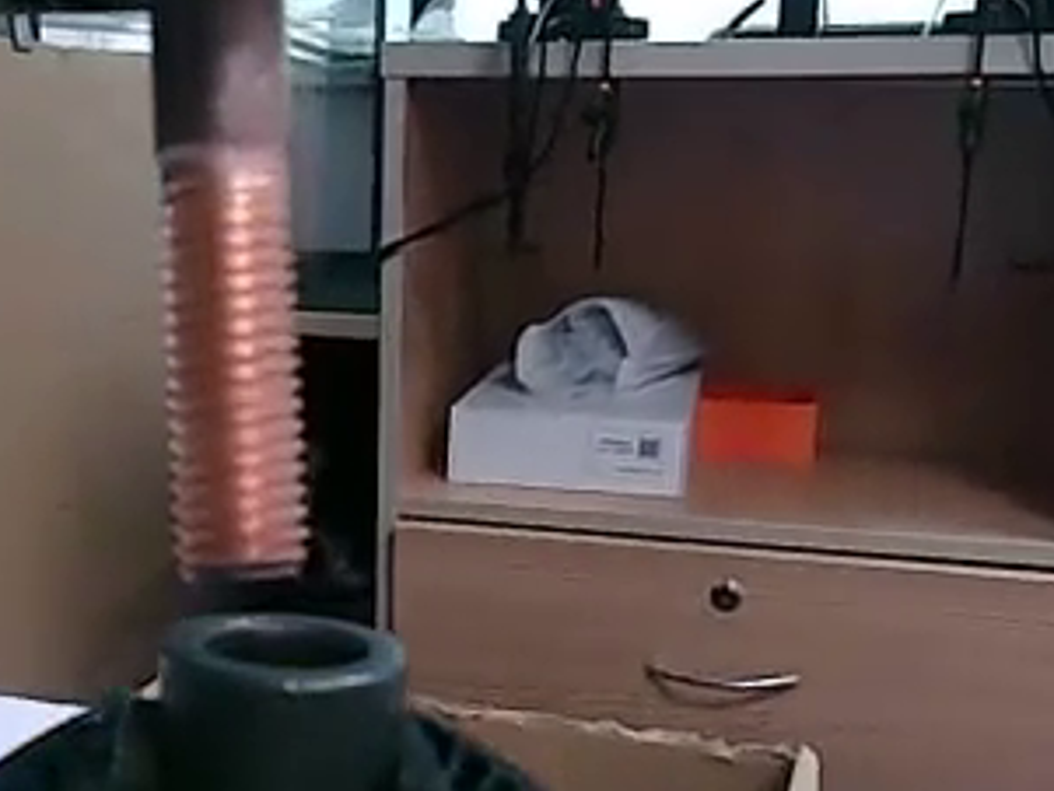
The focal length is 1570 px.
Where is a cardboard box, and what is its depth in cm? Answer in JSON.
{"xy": [614, 439], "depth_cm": 121.9}
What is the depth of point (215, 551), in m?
0.107
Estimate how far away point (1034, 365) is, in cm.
130.2
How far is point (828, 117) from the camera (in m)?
1.303
